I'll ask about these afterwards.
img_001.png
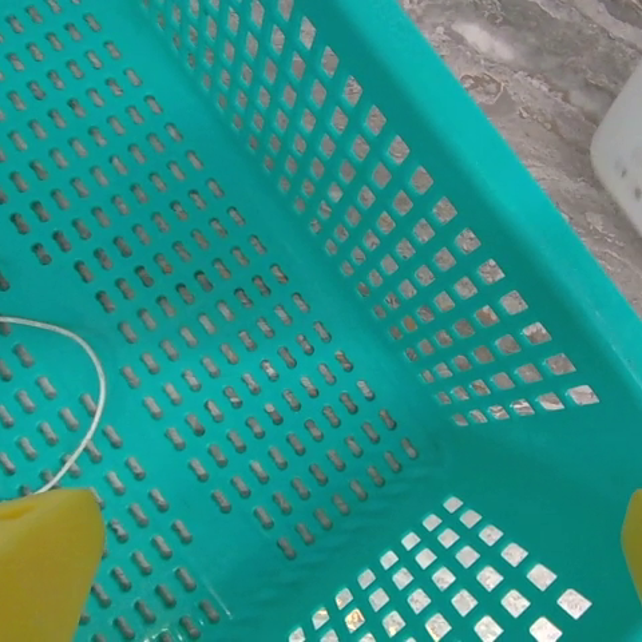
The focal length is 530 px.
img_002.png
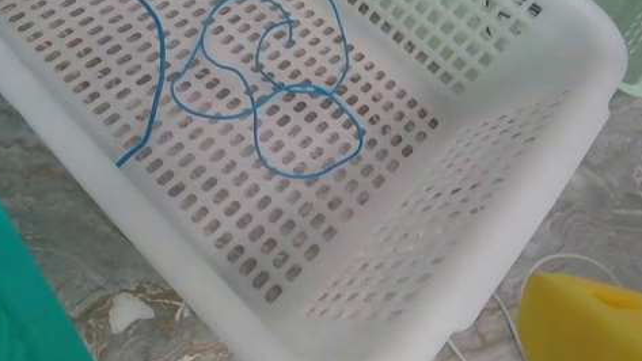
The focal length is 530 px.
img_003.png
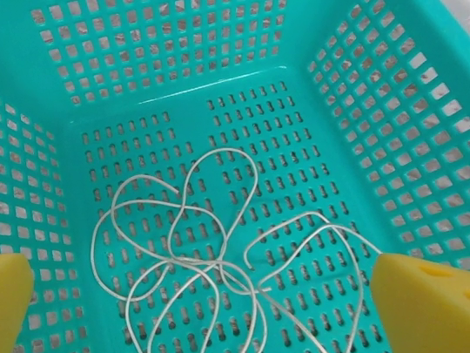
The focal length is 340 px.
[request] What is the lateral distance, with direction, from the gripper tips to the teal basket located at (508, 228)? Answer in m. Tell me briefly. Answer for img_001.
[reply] 0.04 m right, more or less.
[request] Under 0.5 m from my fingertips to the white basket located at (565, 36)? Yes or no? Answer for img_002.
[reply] yes
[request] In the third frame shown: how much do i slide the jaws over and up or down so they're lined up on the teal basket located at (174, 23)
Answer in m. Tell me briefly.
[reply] Correction is 0.02 m left and 0.05 m up.
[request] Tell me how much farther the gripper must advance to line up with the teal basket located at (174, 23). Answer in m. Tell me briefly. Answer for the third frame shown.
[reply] 0.17 m in the pointing direction.
